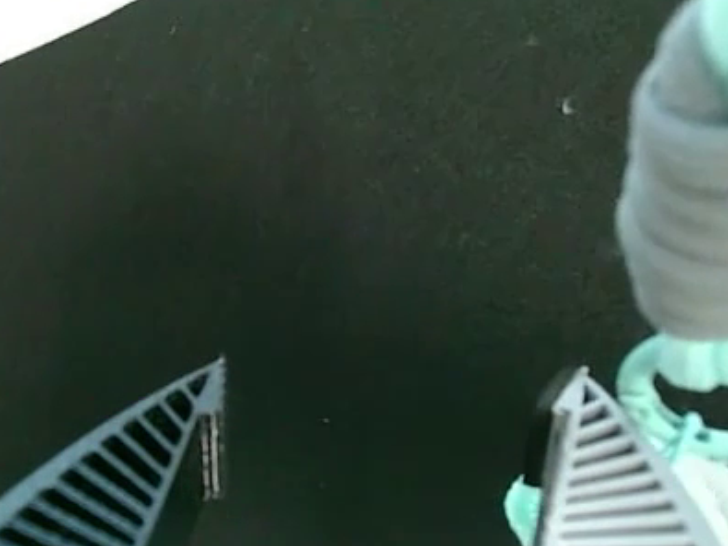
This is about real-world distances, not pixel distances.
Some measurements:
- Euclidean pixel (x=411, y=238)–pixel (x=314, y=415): 9.3 centimeters
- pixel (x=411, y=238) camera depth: 39.3 centimeters
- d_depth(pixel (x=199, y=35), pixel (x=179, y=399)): 35.1 centimeters
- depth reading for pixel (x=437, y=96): 41.4 centimeters
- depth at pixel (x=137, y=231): 44.6 centimeters
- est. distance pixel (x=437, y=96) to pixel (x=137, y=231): 17.4 centimeters
